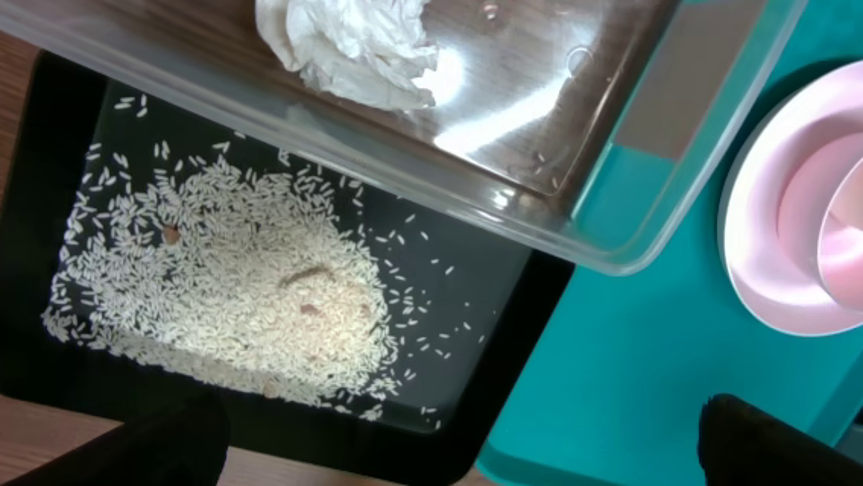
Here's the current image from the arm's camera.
**Question:** What is the remaining forward travel for the fingers to reach the teal tray located at <655, 343>?
**Answer:** Approx. 21.2 cm.

**Question:** left shift needed to align gripper with the black rectangular tray located at <47, 372>?
**Answer:** Yes.

**Question:** To center the gripper on the teal tray located at <655, 343>, go left or right?
**Answer:** Right.

